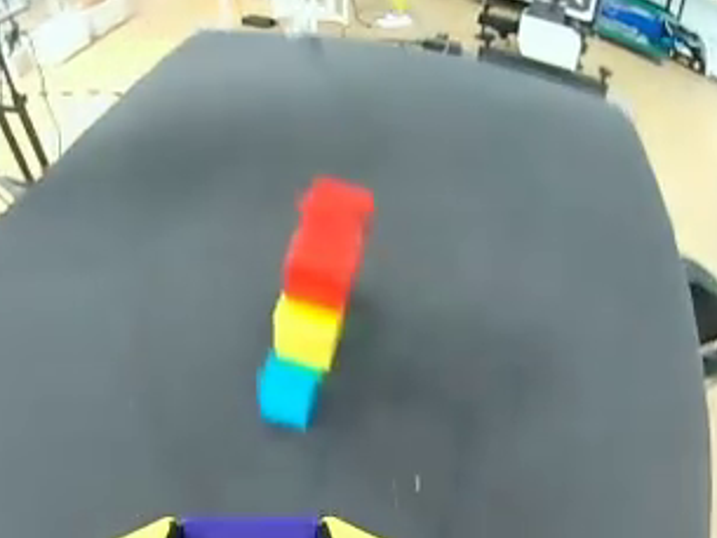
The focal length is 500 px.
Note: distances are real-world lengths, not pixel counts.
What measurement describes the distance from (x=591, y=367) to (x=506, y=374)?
7.3 cm

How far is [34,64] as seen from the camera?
101.41 inches

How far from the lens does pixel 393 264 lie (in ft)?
1.286

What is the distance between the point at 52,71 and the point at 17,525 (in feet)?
10.501

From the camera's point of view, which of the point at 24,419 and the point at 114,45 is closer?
the point at 24,419

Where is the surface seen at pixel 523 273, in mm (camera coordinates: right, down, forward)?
(137, 1, 398)

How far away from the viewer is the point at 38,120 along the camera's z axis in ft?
6.911

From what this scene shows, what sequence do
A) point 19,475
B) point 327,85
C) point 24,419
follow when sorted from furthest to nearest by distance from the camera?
1. point 327,85
2. point 24,419
3. point 19,475

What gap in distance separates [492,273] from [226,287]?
21.0 cm

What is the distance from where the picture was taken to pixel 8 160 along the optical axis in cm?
184.4

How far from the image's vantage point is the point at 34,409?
11.14 inches

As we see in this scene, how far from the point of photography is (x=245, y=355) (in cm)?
32.7

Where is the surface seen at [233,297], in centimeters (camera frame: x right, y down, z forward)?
(-9.2, 2.0, 36.1)

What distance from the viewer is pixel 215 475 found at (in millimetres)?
268

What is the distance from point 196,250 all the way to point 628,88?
3221mm

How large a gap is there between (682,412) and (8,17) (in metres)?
1.716

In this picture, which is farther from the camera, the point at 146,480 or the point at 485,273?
the point at 485,273

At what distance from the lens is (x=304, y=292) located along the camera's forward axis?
24.2 centimetres

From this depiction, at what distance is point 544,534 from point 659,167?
7.940ft

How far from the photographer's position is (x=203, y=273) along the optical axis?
1.229ft

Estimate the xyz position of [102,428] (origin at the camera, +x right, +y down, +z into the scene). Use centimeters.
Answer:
(-16.5, 10.2, 28.0)

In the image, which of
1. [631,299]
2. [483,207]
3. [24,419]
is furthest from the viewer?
[483,207]
